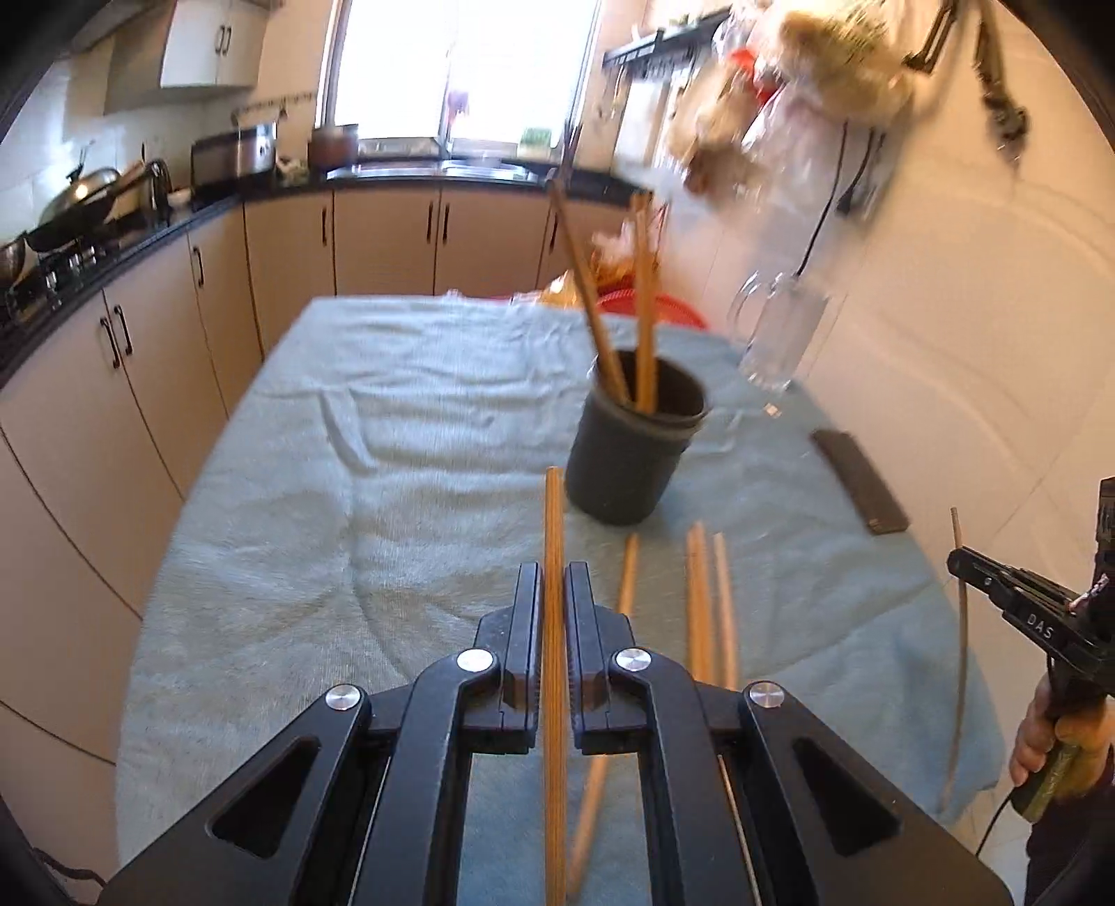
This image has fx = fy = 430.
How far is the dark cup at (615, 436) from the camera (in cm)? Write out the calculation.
True size ≈ 6.9 cm
Opposite edges: (578, 427), (681, 453)
Size in pixels = √((681 − 578)² + (453 − 427)²) = 106 px
Distance from the camera = focal length × true size ÷ size in pixels = 430 × 6.9 ÷ 106 = 28.0 cm
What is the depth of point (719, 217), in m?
0.90
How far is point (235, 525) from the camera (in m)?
0.23
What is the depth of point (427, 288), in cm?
139.0
